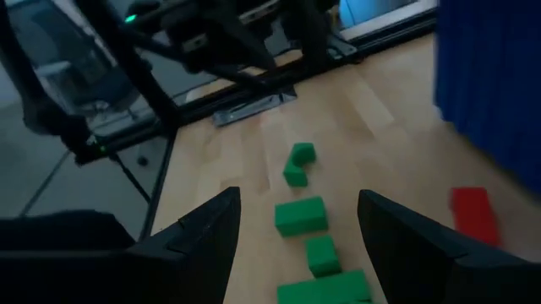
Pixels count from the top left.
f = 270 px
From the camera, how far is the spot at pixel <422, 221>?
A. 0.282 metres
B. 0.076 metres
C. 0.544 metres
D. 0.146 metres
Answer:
B
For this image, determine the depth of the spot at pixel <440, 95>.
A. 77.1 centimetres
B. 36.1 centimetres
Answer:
B
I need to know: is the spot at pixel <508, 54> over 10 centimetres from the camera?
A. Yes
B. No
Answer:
A
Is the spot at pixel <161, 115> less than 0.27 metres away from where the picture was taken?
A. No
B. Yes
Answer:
A
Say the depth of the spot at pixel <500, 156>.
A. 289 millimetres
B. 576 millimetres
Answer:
A
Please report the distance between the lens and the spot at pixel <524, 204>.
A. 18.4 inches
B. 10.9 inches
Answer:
B
